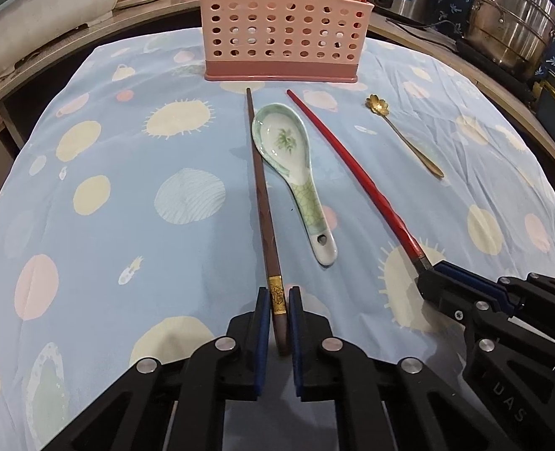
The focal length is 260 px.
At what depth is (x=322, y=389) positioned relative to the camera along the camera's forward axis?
0.065 meters

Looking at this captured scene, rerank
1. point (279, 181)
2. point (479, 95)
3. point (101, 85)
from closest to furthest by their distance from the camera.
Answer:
point (279, 181) < point (101, 85) < point (479, 95)

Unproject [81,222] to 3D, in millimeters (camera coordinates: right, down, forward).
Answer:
(-138, -2, 143)

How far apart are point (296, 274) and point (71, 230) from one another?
157mm

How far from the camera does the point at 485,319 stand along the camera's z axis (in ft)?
0.256

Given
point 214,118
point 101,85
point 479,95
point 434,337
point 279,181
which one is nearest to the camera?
point 434,337

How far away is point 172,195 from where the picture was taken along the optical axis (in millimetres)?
162

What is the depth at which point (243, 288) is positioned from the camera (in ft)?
0.432

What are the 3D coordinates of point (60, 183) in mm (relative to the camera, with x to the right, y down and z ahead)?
(-184, -36, 160)

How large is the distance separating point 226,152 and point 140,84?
17.7 centimetres

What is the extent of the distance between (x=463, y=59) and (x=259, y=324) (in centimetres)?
81.0

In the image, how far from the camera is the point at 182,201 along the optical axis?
0.160 metres

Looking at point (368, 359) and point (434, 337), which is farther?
point (434, 337)

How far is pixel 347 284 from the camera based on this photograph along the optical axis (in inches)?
5.36

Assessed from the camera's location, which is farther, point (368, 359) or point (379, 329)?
point (379, 329)

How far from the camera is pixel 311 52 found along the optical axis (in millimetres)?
238

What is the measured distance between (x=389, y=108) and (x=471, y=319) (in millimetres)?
239

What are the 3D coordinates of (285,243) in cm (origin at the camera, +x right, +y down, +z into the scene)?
(0.4, 1.0, 14.8)

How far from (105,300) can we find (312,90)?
263 mm

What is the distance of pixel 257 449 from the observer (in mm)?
85

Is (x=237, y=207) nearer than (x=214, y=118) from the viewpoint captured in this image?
Yes

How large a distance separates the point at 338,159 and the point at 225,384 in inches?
6.70

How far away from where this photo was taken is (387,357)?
0.113 meters
